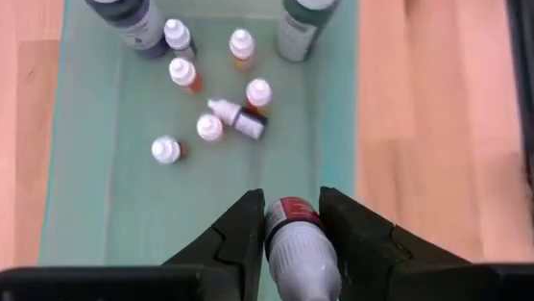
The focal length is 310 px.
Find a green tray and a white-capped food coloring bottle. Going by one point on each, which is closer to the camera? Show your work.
Green tray: pixel (80, 205), depth ≈ 24.8 cm
White-capped food coloring bottle: pixel (298, 248), depth ≈ 8.1 cm
Comparison: 8.1 < 24.8
Closer: white-capped food coloring bottle
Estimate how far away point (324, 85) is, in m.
0.265
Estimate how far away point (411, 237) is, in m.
0.069
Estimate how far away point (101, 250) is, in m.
0.246
